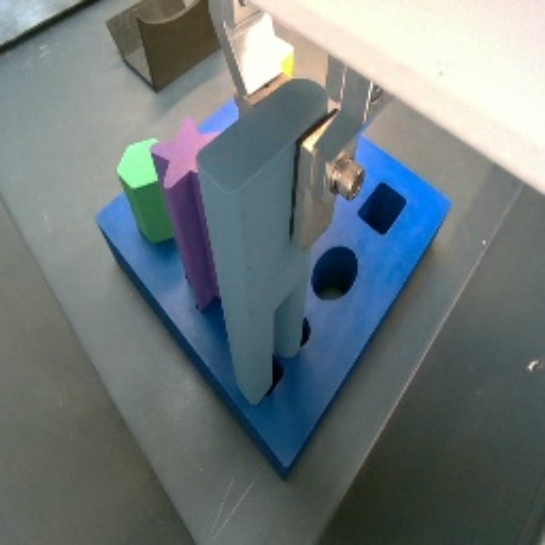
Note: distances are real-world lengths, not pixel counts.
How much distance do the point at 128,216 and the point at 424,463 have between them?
0.267 meters

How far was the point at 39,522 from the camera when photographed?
0.610ft

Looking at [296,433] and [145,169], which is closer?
[296,433]

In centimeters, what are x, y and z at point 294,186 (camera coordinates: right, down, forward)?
(1.1, -2.7, 13.4)

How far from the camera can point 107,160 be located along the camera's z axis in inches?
15.59

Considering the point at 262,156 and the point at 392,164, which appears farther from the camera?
the point at 392,164

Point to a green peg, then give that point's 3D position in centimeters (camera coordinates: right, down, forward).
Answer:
[145, 186], at (-8.8, -4.9, 24.3)

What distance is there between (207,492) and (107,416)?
90mm

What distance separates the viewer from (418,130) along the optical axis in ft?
1.348

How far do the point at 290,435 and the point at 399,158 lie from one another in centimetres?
28.8

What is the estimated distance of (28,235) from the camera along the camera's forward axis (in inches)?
13.84

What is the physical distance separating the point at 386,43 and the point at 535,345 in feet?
0.582

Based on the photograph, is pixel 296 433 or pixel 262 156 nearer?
pixel 262 156

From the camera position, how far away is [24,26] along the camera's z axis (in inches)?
19.58

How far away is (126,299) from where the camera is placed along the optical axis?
0.318 metres

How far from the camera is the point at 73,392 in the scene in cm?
25.4

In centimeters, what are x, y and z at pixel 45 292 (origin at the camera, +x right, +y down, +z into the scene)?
(-20.5, 1.3, 30.7)

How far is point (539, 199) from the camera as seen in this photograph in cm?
30.7
